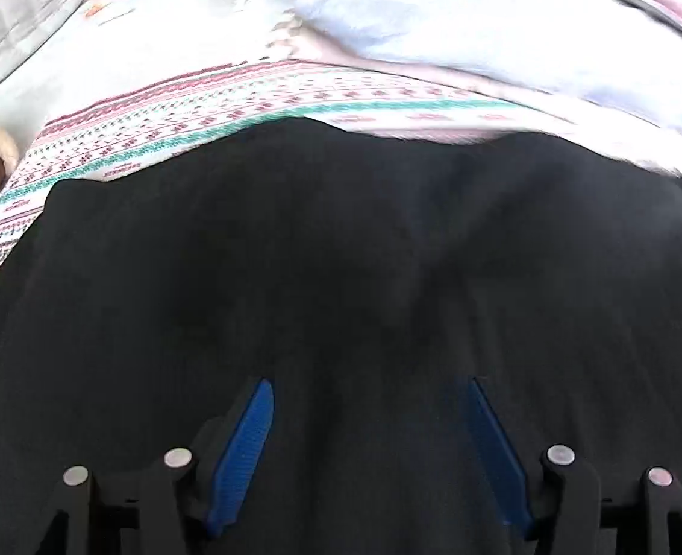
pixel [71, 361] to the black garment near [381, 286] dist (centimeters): 15.2
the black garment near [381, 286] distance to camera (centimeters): 15.9
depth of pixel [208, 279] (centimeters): 16.1
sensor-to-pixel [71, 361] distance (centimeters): 14.0
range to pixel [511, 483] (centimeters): 6.8
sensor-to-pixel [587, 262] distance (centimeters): 16.7
